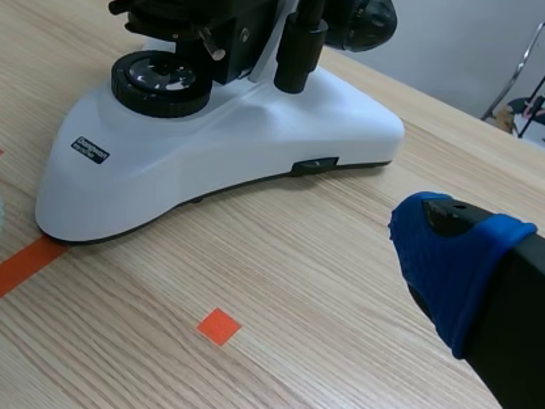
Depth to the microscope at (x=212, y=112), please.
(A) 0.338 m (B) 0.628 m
(A)
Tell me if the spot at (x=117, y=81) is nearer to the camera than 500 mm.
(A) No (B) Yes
(B)
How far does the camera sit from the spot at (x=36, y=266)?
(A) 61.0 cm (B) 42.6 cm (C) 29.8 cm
(C)
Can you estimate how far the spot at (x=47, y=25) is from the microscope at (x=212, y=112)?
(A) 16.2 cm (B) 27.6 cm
(B)
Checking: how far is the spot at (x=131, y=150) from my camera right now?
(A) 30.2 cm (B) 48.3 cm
(A)
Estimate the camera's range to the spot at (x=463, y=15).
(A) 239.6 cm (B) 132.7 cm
(B)
